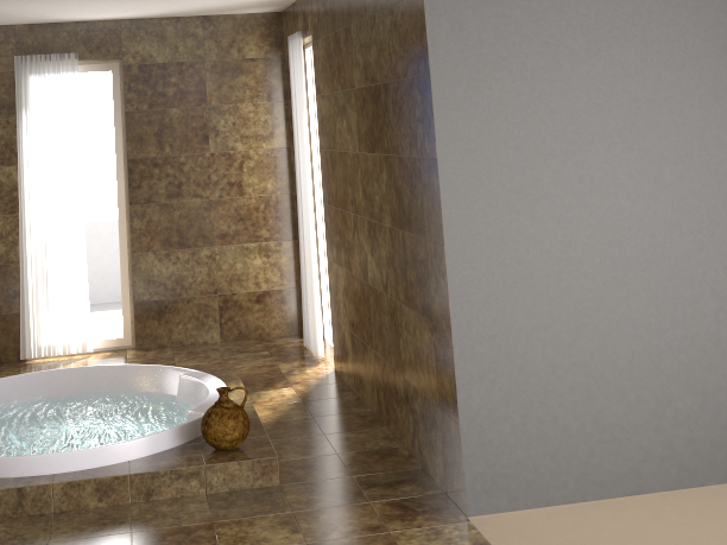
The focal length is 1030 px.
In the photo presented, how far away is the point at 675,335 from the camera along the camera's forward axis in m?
4.71

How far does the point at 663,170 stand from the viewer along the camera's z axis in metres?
4.62

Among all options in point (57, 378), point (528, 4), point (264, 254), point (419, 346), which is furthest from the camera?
point (264, 254)

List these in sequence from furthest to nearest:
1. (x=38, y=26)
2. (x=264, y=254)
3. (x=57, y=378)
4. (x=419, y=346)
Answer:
(x=264, y=254)
(x=38, y=26)
(x=57, y=378)
(x=419, y=346)

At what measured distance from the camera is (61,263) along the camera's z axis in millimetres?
7737

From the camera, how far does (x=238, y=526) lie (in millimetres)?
4582

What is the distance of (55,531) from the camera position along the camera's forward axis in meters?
4.61

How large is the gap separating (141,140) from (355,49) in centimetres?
277

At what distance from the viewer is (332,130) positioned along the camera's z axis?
644 centimetres

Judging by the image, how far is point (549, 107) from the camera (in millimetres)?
4465

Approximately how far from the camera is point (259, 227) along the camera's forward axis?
26.6ft

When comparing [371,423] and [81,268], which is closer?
[371,423]

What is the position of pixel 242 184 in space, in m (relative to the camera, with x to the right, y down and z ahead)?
(-0.93, -0.66, 8.02)

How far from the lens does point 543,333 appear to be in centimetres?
457

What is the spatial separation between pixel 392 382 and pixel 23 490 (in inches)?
73.2

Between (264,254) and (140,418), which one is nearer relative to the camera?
(140,418)

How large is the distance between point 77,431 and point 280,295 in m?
2.71

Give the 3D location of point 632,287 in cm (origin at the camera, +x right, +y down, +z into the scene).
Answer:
(114, 5, 464)

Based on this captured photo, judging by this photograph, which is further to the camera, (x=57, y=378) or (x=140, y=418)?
(x=57, y=378)

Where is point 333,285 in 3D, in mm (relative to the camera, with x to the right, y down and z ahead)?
(-197, 75, 6888)

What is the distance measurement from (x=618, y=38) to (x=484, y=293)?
49.2 inches

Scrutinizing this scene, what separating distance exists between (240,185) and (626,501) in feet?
13.7

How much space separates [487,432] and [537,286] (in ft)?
2.03
